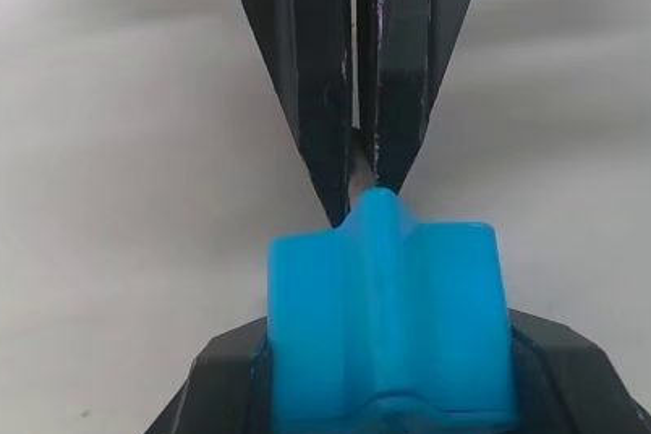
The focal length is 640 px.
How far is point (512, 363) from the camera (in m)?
0.078
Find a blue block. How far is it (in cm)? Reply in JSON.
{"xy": [384, 337], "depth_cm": 7.5}
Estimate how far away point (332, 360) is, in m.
0.078
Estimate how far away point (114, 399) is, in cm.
10.4
